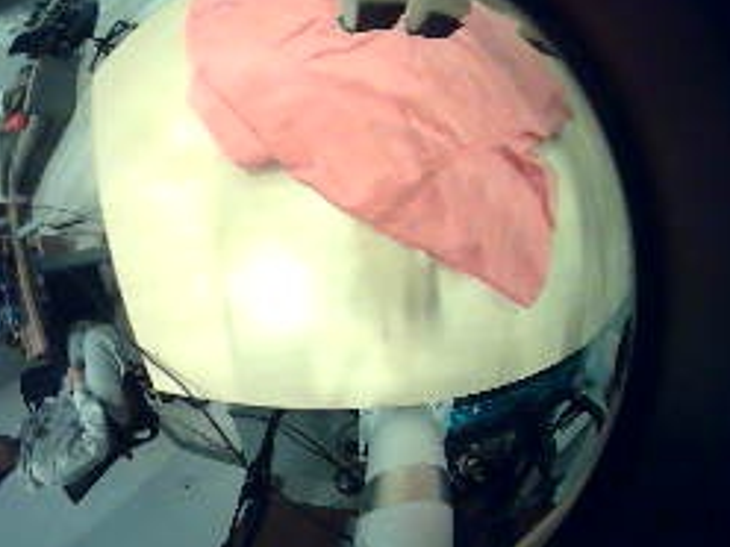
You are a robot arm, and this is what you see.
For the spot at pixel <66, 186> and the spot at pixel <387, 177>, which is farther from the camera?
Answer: spot at pixel <66, 186>
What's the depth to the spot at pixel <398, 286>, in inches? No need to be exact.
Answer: 9
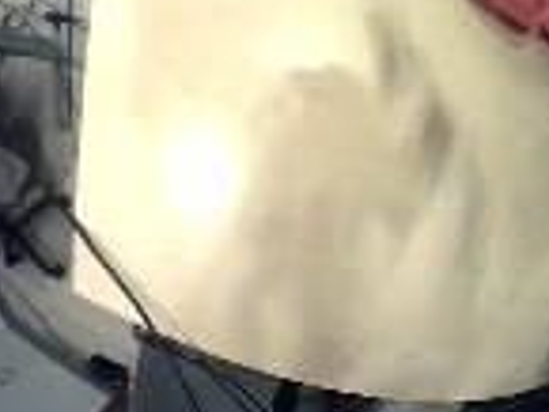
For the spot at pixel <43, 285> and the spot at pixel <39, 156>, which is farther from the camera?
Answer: spot at pixel <43, 285>
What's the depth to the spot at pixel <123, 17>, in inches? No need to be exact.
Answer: 8
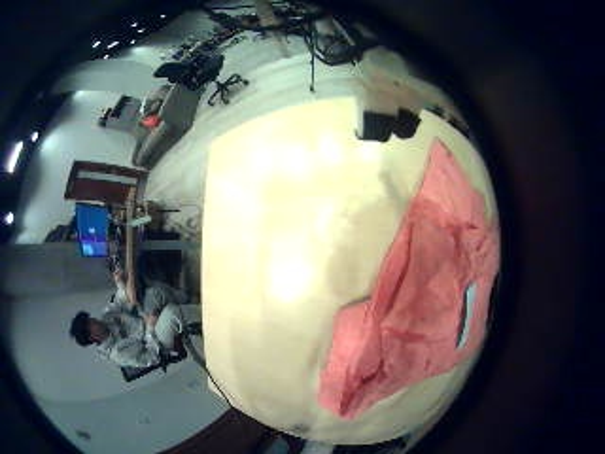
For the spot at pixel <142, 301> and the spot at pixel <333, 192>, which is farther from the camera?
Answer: spot at pixel <142, 301>
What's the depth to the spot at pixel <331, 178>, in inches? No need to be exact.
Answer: 6
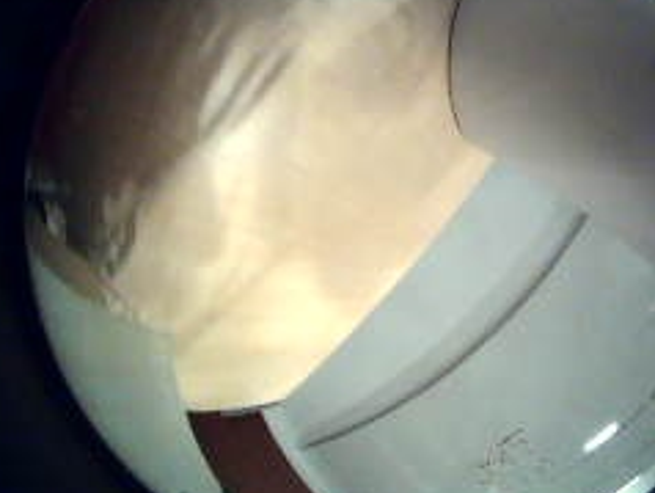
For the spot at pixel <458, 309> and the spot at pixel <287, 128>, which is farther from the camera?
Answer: spot at pixel <458, 309>
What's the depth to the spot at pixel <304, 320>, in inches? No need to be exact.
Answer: 8
